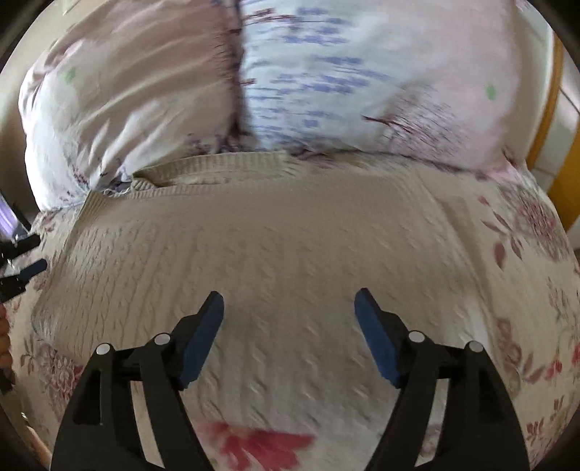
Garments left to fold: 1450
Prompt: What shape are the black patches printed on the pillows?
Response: The pillows have no black patches; they are pale with a faded floral and script-like print.

Prompt: Please determine whether the surface at <228, 203> is closer to the camera than the surface at <447, 265>.
Response: no

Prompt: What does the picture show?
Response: A beige knit garment lies spread on a floral-patterned surface in front of printed pillows, with dark gripper fingers reaching in from the bottom.

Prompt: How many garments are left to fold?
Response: 1450 garments

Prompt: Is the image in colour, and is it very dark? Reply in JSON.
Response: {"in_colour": true, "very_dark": false}

Prompt: Find the distance between the sweater at <275, 253> and the surface at <402, 208>. A rough figure will do.
Response: Approximately 12 cm.

Prompt: Is the surface at <231, 54> nearer to the point the photo was taken from than the sweater at <275, 253>?
Response: no

Prompt: Give me the depth of the pillows at <326, 83>. A rough figure will do.
Response: Close to 19 cm.

